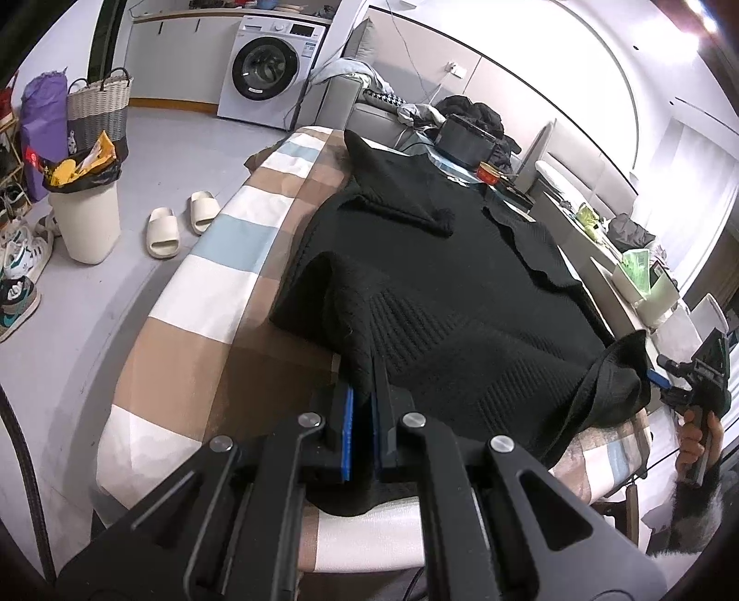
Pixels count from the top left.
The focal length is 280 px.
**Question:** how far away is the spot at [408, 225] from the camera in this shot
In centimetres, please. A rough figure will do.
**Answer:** ~37 centimeters

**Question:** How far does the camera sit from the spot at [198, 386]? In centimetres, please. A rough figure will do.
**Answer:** ~15 centimeters

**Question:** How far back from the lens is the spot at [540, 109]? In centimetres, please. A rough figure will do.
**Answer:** ~205 centimeters

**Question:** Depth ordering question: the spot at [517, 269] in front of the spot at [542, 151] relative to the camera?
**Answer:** yes

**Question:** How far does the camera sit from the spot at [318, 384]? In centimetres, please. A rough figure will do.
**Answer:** ~19 centimeters

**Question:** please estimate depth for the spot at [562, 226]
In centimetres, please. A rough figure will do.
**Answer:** ~94 centimeters

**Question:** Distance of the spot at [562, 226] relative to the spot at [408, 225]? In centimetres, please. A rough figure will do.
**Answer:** ~97 centimeters

